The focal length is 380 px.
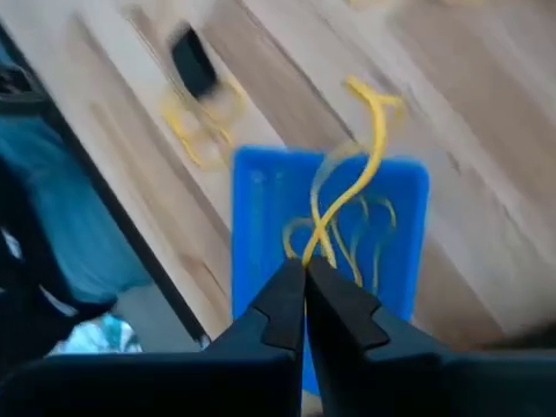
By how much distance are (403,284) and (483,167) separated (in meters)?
0.087

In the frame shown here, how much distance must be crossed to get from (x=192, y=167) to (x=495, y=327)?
25.4 cm

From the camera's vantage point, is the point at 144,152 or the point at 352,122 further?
the point at 144,152

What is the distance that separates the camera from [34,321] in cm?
63.6

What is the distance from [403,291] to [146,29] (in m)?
0.289

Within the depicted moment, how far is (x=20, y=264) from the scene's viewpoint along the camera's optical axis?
2.049 ft

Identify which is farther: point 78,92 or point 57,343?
point 57,343

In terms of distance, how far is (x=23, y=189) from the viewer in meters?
0.641

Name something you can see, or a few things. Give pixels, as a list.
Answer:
- yellow band (365, 151)
- blue basket (403, 190)

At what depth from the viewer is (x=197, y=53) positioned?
0.929ft

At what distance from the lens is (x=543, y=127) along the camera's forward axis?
0.669ft

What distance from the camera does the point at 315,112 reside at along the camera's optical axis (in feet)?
0.862

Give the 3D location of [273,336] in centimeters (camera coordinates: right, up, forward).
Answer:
(-0.1, -2.1, 6.1)

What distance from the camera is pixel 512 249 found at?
0.224m

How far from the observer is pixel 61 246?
623mm

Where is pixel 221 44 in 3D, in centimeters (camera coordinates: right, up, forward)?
(-4.3, 12.5, 28.5)

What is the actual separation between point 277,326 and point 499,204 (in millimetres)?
206

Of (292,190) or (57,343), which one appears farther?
(57,343)
